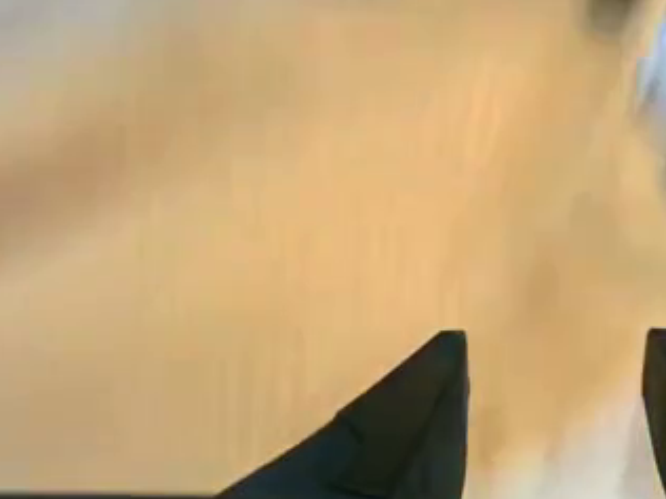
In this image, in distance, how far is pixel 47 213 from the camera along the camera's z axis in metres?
0.257

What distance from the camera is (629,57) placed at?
1.216 feet

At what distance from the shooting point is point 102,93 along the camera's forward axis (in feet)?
0.893

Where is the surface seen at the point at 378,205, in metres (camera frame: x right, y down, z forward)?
(0.020, -0.019, 0.296)

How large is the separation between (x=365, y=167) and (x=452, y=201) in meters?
0.043

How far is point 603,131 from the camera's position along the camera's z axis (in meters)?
0.351

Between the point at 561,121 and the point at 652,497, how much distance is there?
7.65 inches

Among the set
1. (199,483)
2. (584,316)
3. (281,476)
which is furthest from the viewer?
(584,316)

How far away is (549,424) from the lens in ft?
0.971

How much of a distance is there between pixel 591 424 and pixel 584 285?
67 millimetres

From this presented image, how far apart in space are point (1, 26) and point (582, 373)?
273 millimetres

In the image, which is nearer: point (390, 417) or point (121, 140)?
point (390, 417)

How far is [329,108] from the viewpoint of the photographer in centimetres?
30.1

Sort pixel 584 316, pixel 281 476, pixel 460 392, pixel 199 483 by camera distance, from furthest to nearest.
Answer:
pixel 584 316, pixel 199 483, pixel 460 392, pixel 281 476

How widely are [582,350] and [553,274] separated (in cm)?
3.9

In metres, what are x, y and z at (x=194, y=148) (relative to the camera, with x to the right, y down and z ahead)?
(-0.051, -0.039, 0.278)

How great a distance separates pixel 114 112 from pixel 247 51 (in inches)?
2.34

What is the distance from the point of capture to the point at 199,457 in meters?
0.252

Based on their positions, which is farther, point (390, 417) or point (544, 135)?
point (544, 135)

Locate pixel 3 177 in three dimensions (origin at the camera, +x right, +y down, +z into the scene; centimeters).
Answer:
(-10.8, -2.4, 25.5)

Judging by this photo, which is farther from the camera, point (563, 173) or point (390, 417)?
point (563, 173)

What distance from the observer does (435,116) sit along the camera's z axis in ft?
1.040

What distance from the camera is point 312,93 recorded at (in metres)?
0.300
